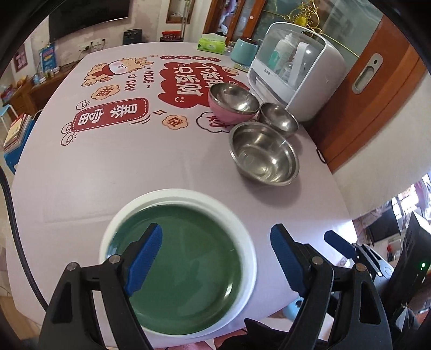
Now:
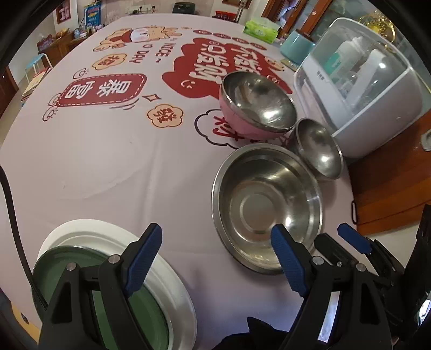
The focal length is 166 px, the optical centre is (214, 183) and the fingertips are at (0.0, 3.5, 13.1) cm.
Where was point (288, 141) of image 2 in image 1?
[258, 118]
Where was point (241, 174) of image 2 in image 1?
[237, 144]
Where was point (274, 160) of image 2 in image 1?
[254, 130]
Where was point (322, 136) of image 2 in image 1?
[278, 110]
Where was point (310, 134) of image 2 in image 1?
[270, 111]
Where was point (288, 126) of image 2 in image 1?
[255, 109]
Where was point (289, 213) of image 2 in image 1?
[273, 157]
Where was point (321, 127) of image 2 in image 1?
[276, 105]
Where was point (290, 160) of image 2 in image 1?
[263, 127]
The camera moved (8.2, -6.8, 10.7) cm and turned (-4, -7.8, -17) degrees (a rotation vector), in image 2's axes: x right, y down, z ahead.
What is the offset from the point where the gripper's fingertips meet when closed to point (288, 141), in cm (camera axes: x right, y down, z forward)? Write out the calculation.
Match in image 1: (258, 118)
Lens distortion: too large to triangulate
Estimated depth ~ 23.2 cm
Right of the camera ~ 11.4 cm
Down from the camera ~ -6.4 cm
Offset = (right, down, depth) - fingertips = (11.4, -6.4, 23.2) - (0.0, 3.5, 13.1) = (11.4, -9.9, 10.1) cm
Is that point where the fingertips would close? no
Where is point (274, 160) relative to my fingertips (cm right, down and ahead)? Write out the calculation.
Match in image 1: (254, 130)
Lens distortion: too large to triangulate
Estimated depth ~ 19.8 cm
Right of the camera ~ 7.5 cm
Down from the camera ~ -2.8 cm
Offset = (right, down, depth) - fingertips = (7.5, -2.8, 19.8) - (0.0, 3.5, 13.1) = (7.5, -6.3, 6.7) cm
Is that point where the fingertips would close? no
